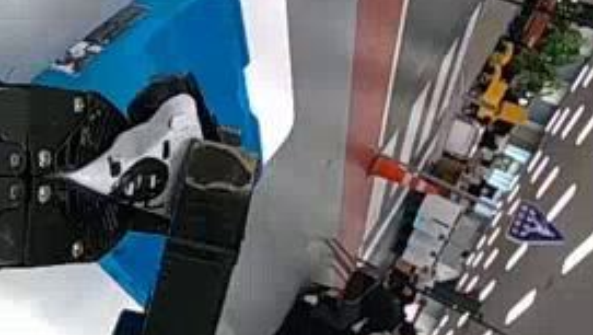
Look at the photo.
Nearer to camera: the spot at x=335, y=71, or the spot at x=134, y=73?
Answer: The spot at x=134, y=73.
Nearer to camera: the spot at x=570, y=257, or the spot at x=239, y=58?
Answer: The spot at x=239, y=58.
Nearer to camera: the spot at x=591, y=290, or the spot at x=482, y=101?
Answer: The spot at x=591, y=290.
What is the depth value of the spot at x=117, y=279?
Answer: About 0.47m.
What is the distance between the spot at x=335, y=71 and the spot at x=134, y=73, measured point to point?
Answer: About 2.72m.
What's the straight distance from the spot at x=591, y=290 over to the spot at x=570, y=257?
Answer: About 0.85m.
Any idea how far the spot at x=239, y=58 is from the spot at x=117, y=279?
Answer: About 0.25m.
